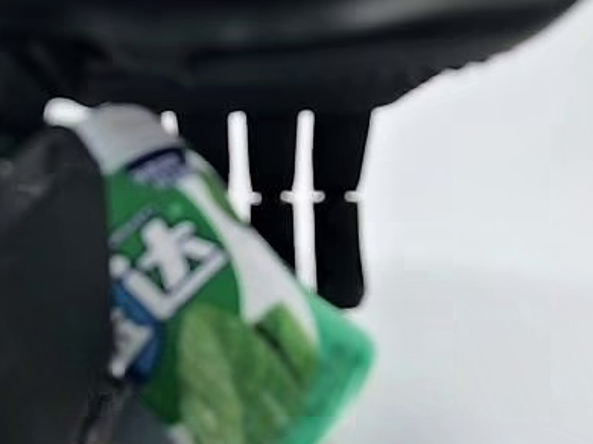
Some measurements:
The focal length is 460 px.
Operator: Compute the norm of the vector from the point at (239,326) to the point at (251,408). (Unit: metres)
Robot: ~0.014 m
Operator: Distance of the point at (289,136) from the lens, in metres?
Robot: ~0.111 m
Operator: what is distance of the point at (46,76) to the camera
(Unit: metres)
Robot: ~0.058 m
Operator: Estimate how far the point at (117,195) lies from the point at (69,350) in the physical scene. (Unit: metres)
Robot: ~0.026 m
